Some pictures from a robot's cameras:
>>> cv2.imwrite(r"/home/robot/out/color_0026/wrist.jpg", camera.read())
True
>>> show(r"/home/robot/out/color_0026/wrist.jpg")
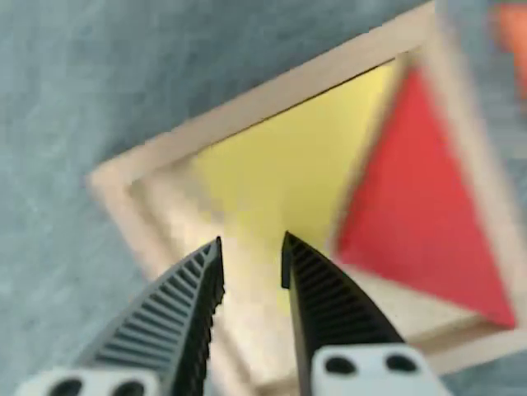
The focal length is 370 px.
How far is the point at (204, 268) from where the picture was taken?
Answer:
Approximately 10.6 centimetres
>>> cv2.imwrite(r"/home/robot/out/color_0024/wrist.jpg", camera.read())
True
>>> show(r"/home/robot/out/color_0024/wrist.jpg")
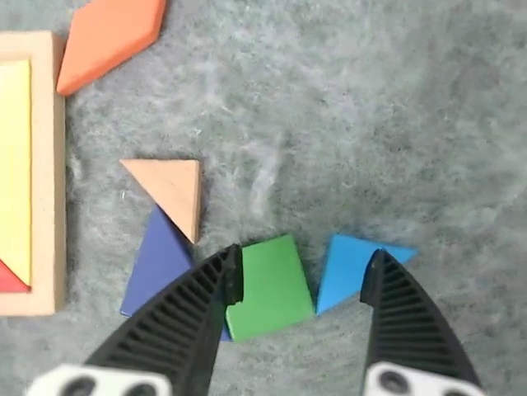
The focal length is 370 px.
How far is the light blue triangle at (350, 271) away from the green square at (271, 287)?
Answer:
Approximately 3.4 centimetres
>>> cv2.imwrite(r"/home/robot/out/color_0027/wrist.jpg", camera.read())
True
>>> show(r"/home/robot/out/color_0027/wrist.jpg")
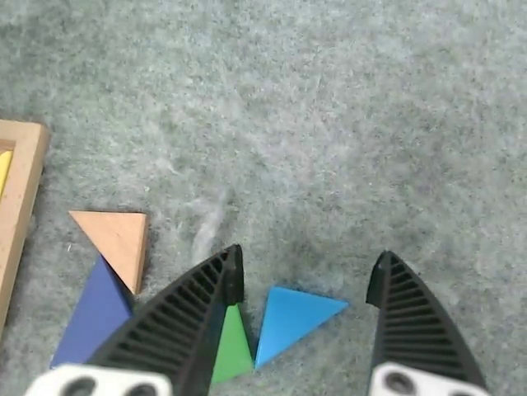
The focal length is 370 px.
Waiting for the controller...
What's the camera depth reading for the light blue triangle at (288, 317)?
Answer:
Approximately 16.4 centimetres
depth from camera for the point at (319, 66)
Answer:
Approximately 20.6 centimetres
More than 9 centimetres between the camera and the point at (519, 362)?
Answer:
Yep
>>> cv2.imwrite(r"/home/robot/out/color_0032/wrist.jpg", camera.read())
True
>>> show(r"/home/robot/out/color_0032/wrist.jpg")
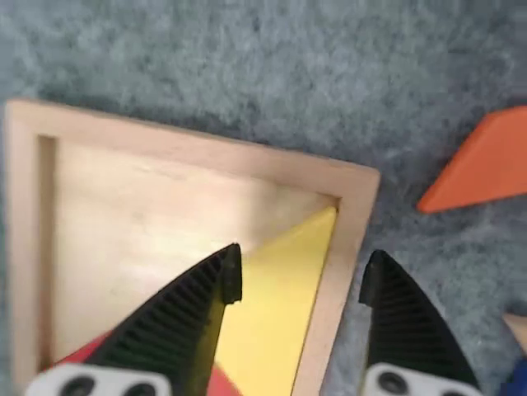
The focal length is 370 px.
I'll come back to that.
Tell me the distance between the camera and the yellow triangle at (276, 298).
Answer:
Approximately 13.6 centimetres
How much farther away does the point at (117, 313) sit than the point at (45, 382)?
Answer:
Approximately 8.2 centimetres
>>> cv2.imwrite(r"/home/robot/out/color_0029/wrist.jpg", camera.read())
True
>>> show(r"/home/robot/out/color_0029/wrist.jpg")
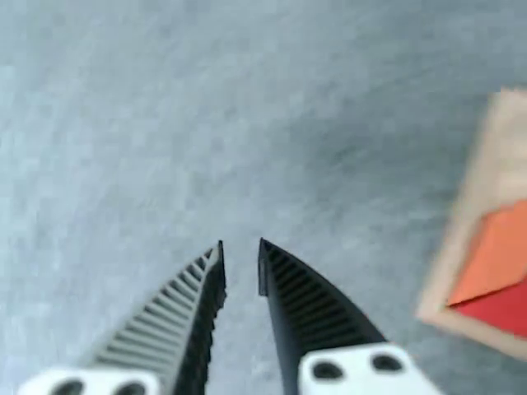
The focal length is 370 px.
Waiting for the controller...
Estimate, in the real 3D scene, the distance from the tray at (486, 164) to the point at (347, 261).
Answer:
Approximately 7.8 centimetres
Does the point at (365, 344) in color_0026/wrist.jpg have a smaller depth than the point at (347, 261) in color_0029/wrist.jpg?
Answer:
Yep
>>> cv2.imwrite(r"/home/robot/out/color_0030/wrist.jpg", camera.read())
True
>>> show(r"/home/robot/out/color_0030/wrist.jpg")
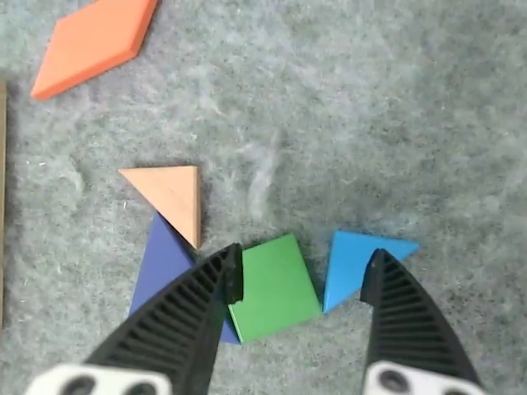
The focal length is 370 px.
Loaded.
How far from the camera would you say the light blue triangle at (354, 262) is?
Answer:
Approximately 15.7 centimetres
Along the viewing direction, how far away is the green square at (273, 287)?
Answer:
Approximately 15.9 centimetres
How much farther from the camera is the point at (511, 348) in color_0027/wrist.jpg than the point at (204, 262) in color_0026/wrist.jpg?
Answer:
6.3 centimetres
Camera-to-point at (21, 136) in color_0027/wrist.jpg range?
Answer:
Approximately 17.6 centimetres
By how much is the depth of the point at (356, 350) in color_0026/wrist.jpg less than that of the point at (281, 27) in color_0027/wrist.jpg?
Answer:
13.8 centimetres
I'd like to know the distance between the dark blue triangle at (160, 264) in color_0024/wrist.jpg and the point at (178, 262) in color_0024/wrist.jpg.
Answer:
Approximately 0.7 centimetres
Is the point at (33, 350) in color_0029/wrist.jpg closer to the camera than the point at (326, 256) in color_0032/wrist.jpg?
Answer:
Nope
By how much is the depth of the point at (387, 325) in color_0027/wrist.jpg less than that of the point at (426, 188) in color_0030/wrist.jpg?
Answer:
7.0 centimetres
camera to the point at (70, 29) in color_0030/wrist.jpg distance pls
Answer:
Approximately 17.2 centimetres
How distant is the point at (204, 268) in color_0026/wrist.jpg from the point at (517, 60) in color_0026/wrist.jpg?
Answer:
Approximately 10.4 centimetres
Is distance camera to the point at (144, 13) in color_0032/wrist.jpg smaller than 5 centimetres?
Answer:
Nope
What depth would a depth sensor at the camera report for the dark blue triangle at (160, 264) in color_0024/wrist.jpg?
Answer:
Approximately 16.0 centimetres
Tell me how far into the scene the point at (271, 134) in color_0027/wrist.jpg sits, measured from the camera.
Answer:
Approximately 19.4 centimetres
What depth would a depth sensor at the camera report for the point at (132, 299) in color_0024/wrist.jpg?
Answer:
Approximately 15.9 centimetres
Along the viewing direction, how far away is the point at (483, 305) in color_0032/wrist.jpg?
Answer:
Approximately 13.5 centimetres
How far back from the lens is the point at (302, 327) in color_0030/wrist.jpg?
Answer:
Approximately 16.5 centimetres
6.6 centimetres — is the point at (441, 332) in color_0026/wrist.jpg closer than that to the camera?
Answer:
Nope
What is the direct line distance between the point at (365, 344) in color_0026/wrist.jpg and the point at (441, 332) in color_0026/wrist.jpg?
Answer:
Approximately 7.3 centimetres
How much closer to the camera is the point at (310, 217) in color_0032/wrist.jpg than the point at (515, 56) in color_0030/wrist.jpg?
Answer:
3.0 centimetres
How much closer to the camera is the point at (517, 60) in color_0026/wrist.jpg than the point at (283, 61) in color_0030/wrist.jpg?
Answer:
6.7 centimetres
